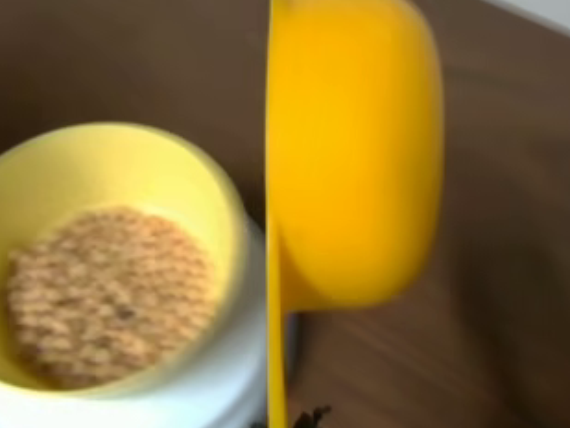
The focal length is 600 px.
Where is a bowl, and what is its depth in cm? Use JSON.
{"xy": [95, 165], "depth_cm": 26.6}
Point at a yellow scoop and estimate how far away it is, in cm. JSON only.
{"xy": [353, 100], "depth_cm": 10.0}
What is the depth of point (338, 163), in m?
0.10
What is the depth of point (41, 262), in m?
0.26
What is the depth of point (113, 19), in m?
0.41
